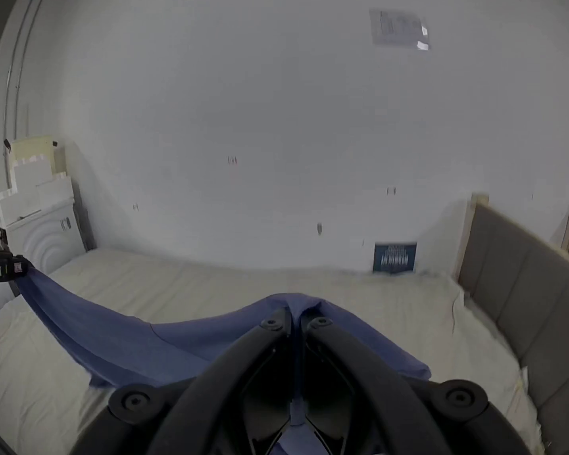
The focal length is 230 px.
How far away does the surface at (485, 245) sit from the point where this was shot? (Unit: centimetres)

52.8

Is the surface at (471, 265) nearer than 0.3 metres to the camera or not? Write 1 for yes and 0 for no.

0

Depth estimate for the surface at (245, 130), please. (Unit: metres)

0.797

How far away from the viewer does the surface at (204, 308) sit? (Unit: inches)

27.9

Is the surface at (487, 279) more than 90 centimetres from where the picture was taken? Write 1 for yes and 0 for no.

0

